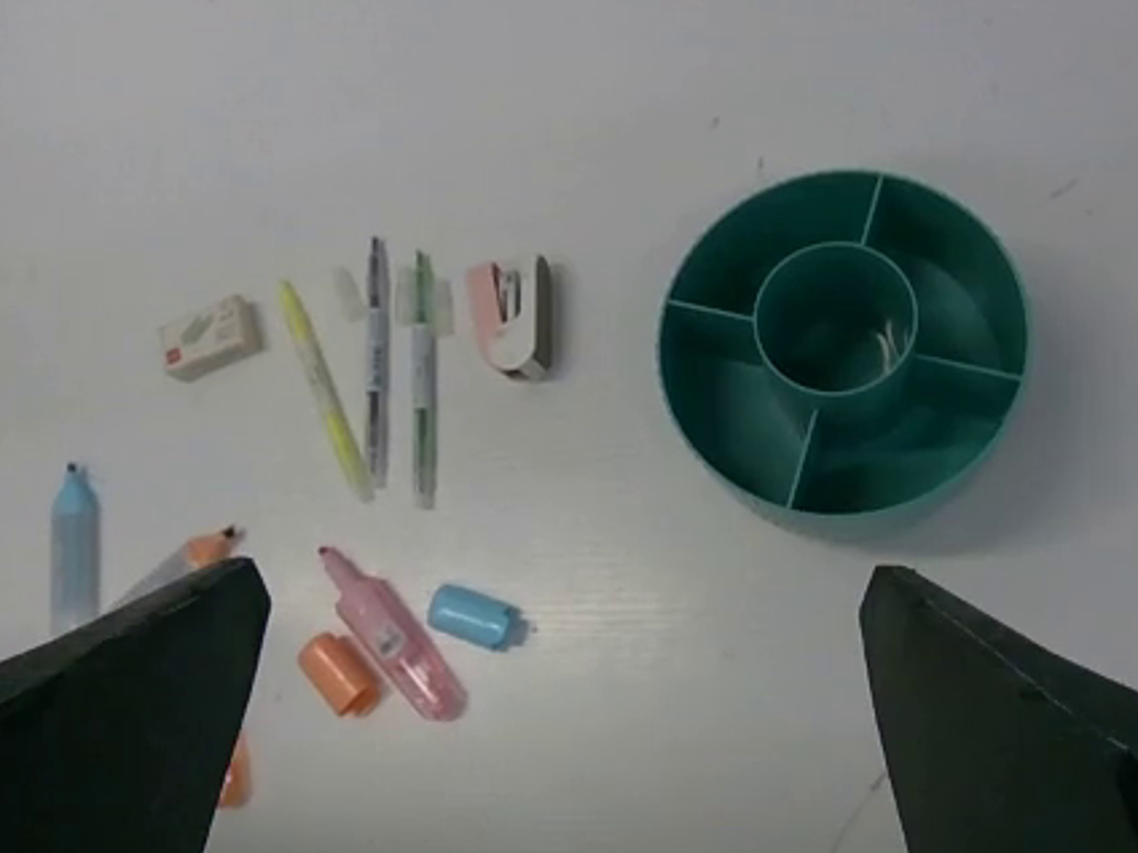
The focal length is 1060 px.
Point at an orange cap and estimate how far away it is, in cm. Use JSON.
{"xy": [334, 663], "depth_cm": 53.7}
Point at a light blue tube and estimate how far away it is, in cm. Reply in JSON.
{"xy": [76, 502], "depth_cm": 60.7}
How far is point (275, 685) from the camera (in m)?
0.56
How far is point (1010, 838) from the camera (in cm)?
9.6
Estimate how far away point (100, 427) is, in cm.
62.2
